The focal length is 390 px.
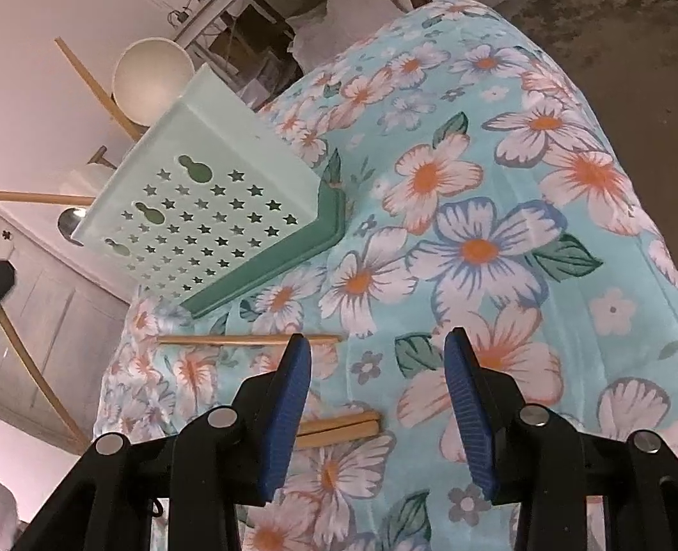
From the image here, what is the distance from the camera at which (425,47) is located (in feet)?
1.010

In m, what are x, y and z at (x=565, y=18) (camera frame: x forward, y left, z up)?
(0.947, -0.746, 0.854)

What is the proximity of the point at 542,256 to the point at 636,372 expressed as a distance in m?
0.065

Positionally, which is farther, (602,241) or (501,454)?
(602,241)

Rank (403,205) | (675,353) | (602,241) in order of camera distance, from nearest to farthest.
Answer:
(675,353), (602,241), (403,205)

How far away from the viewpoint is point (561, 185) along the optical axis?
16.2cm

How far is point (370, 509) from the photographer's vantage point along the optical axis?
151mm

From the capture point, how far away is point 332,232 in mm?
267

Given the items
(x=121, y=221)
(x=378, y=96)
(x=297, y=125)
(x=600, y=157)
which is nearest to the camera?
(x=600, y=157)

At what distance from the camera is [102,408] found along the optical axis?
401mm

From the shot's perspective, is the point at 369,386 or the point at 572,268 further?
the point at 369,386

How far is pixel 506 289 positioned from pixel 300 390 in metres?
0.101

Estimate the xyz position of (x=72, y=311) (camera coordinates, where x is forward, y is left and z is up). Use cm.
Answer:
(163.5, 133.4, -20.5)

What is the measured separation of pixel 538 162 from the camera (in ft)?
0.582

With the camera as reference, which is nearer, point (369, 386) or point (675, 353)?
point (675, 353)

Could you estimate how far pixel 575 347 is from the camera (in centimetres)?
12.7

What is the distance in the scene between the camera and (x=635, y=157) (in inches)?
24.49

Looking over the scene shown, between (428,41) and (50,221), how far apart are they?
1889mm

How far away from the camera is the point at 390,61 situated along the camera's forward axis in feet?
1.076

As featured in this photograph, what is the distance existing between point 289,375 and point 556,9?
1521 mm

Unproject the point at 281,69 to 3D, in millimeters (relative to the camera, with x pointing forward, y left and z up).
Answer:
(1443, 249, 832)

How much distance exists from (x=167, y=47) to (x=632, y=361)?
0.295 metres

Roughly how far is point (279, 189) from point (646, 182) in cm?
73.9
